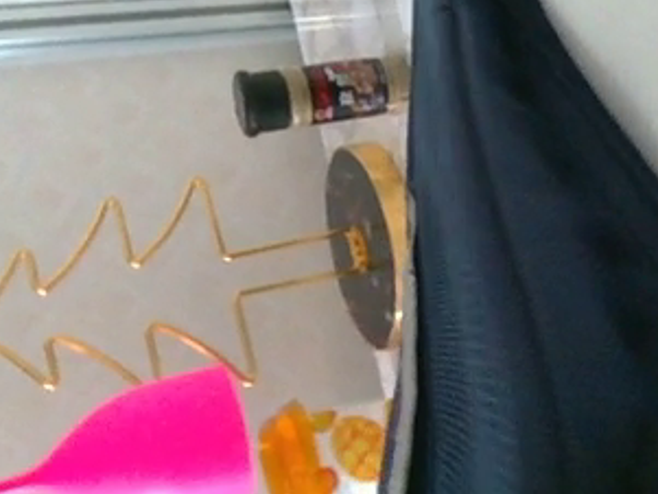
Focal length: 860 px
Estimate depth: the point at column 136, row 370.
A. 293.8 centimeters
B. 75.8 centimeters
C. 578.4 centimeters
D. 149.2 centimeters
B. 75.8 centimeters
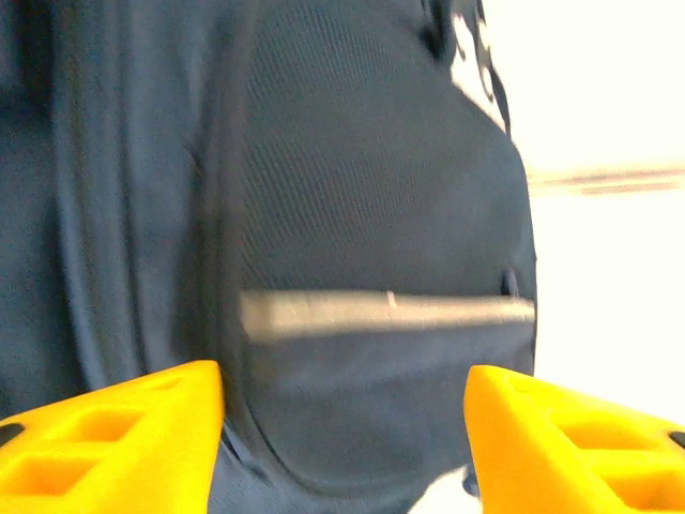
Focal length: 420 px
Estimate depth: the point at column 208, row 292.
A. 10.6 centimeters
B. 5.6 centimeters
A. 10.6 centimeters
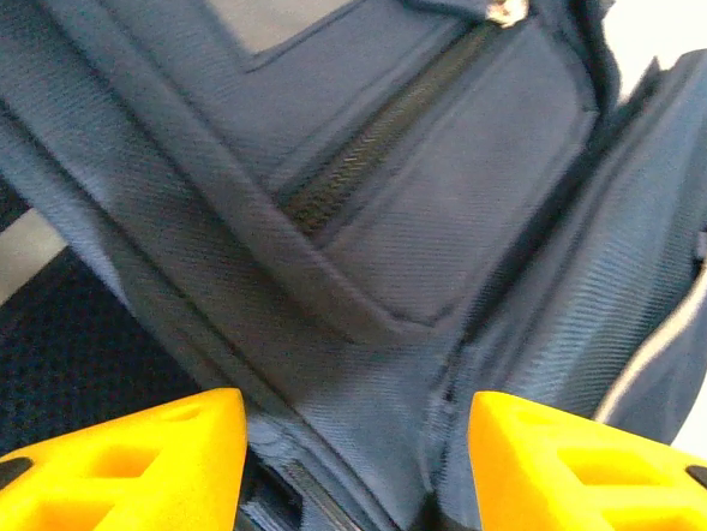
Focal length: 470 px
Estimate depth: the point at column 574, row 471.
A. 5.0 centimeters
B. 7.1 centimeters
B. 7.1 centimeters
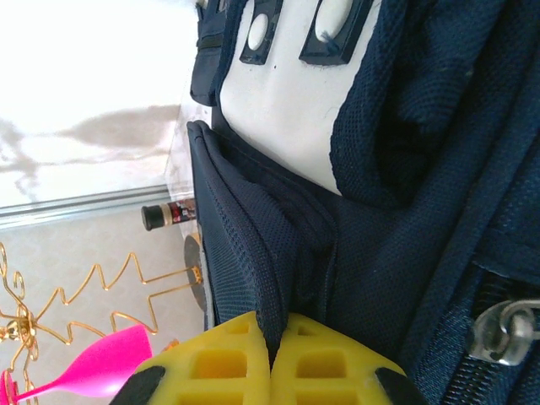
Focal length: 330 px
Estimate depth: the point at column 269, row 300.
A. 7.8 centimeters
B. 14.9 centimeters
A. 7.8 centimeters
